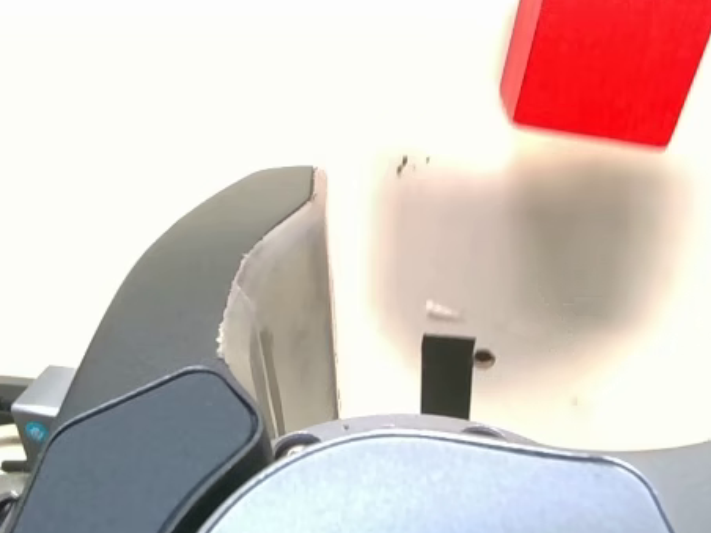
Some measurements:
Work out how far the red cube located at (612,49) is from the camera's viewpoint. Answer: 15.2 cm.
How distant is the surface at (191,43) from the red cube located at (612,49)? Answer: 13.0 cm.
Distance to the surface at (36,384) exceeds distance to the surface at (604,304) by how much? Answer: 4.0 cm.
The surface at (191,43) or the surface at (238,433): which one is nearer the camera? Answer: The surface at (238,433).
